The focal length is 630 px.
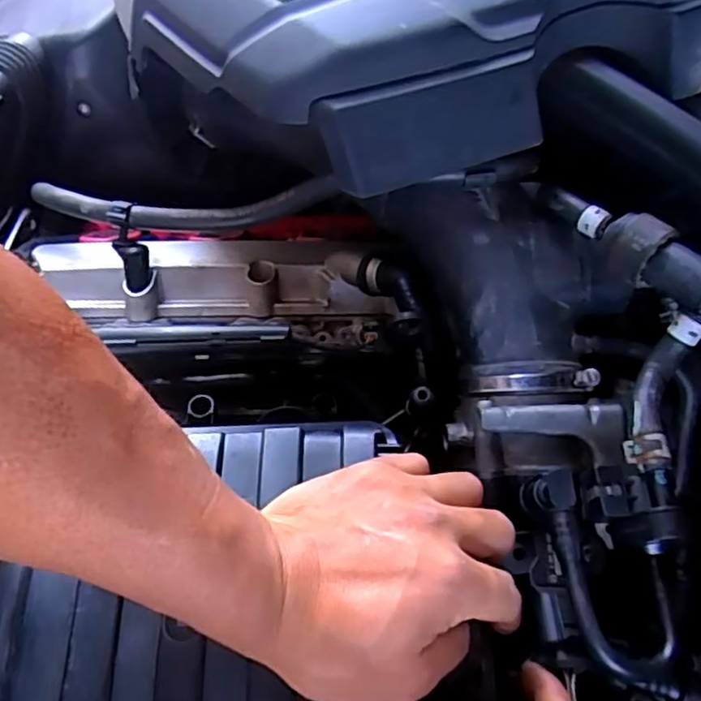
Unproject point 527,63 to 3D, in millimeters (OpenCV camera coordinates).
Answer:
(102, -165, 366)

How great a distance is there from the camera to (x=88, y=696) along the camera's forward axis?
28.8 centimetres

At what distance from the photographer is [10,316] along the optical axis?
0.560 ft

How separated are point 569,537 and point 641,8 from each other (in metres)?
0.311

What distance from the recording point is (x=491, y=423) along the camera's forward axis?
14.16 inches

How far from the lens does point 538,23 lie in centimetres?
36.7

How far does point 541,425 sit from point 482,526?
95mm

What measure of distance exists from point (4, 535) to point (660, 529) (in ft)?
0.898

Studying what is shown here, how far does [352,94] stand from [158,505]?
25.0 cm

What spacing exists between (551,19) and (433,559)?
31.5cm

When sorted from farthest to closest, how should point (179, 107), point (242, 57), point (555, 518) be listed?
point (179, 107), point (242, 57), point (555, 518)

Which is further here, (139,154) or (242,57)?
(139,154)

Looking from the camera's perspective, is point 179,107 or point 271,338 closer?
point 271,338

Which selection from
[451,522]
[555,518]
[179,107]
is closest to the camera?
[451,522]

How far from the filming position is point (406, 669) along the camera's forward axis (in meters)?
0.251

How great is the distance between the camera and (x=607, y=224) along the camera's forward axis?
14.26 inches

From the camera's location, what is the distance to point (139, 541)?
0.683ft

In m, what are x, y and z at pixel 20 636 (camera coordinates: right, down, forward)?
(-0.156, 0.135, 0.299)

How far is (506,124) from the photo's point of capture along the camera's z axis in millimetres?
372

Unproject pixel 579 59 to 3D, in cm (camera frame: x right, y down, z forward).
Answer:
(14.2, -18.0, 39.1)

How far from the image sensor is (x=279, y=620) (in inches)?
9.74

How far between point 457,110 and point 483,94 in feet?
0.058

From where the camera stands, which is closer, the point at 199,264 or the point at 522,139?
the point at 522,139
